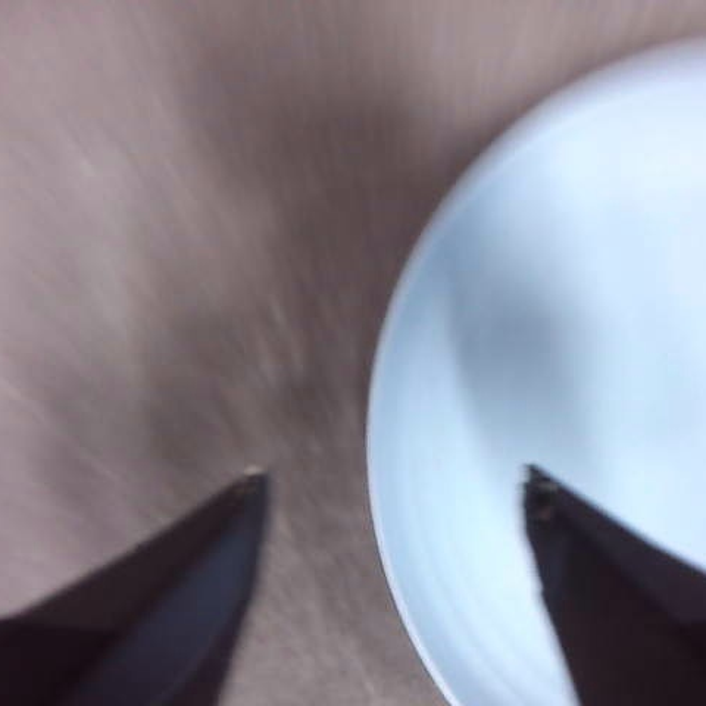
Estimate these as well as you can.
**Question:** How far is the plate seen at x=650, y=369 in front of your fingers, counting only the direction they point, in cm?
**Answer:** 7.2

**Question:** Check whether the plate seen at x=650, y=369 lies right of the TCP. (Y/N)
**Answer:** Y

